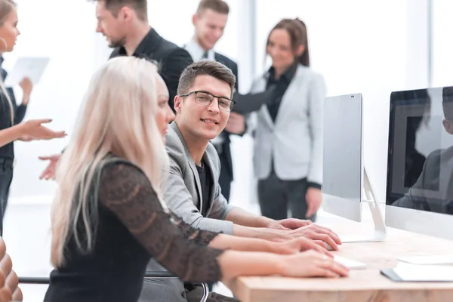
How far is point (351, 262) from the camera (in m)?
2.520
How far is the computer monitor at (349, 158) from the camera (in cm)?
293.4
